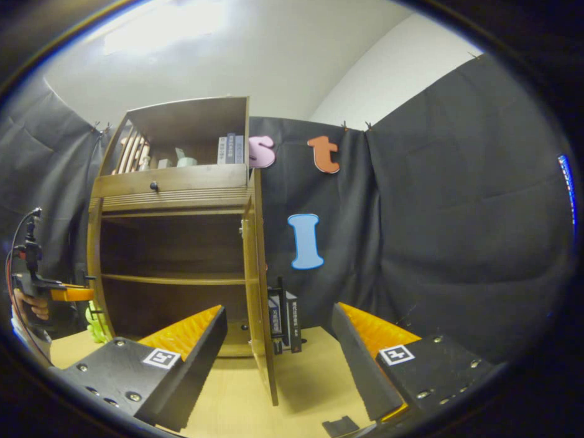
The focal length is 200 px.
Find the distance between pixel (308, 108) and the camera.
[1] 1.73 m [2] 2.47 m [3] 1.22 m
[2]
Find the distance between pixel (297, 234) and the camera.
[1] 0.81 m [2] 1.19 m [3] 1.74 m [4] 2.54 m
[2]
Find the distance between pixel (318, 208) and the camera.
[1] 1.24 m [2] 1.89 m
[1]
